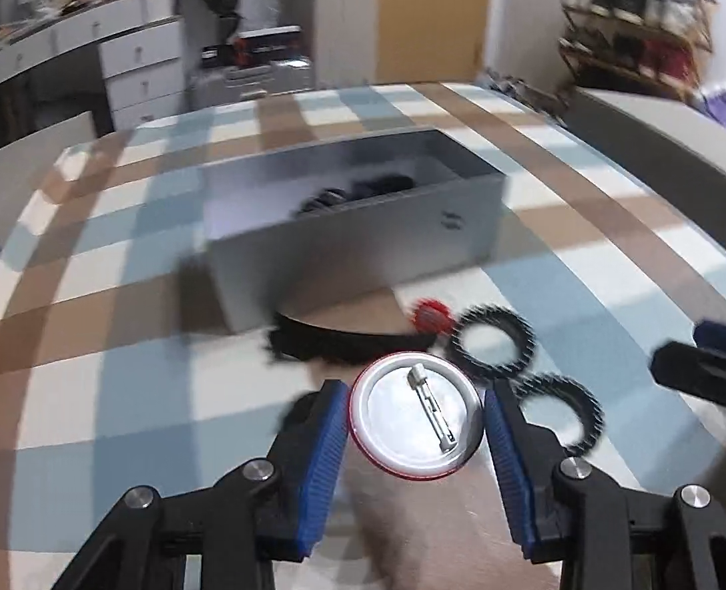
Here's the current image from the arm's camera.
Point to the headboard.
I can't find the headboard in this picture.
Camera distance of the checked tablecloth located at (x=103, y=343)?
It's about 8.8 in away.
